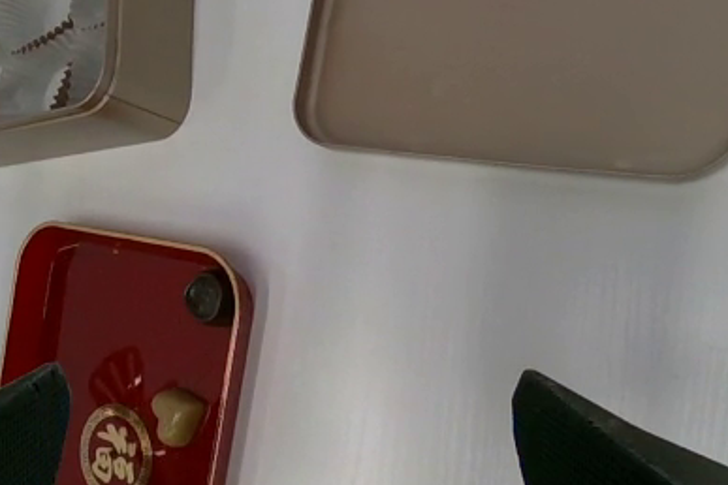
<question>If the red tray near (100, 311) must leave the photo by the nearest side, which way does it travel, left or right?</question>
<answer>Left</answer>
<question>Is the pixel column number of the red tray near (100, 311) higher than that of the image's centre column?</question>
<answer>No</answer>
